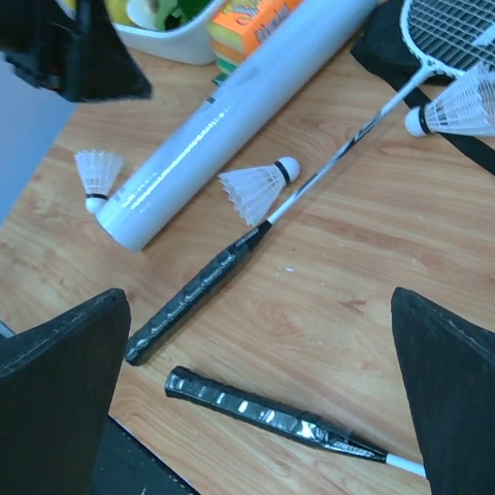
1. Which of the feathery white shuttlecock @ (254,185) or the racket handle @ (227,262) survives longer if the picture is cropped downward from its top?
the racket handle
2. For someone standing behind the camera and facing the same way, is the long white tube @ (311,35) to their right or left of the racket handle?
right
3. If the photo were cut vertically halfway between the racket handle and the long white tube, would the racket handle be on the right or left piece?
left
